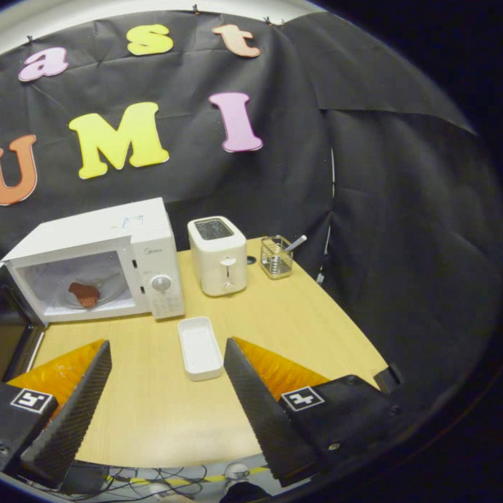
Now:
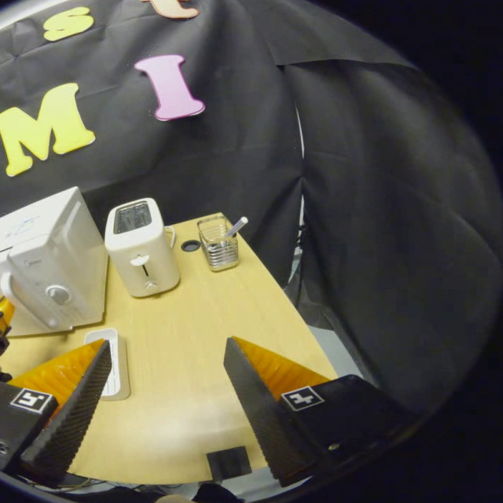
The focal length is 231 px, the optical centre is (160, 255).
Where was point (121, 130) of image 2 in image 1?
[193, 154]
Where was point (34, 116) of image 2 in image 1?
[115, 126]
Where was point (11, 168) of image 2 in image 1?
[85, 171]
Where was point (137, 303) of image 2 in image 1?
[210, 300]
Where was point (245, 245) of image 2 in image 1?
[294, 262]
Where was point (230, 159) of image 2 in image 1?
[277, 192]
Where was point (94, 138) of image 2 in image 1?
[168, 157]
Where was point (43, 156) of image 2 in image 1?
[119, 165]
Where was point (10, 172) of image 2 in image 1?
[83, 174]
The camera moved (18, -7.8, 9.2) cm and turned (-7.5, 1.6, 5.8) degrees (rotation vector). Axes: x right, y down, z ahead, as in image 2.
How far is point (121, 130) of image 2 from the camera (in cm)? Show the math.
Same point in image 1: (193, 154)
Lens distortion: too large to triangulate
Depth by eye ≈ 63.2 cm
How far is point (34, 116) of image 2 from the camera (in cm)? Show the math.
Same point in image 1: (115, 126)
Lens distortion: too large to triangulate
Depth by eye ≈ 56.1 cm
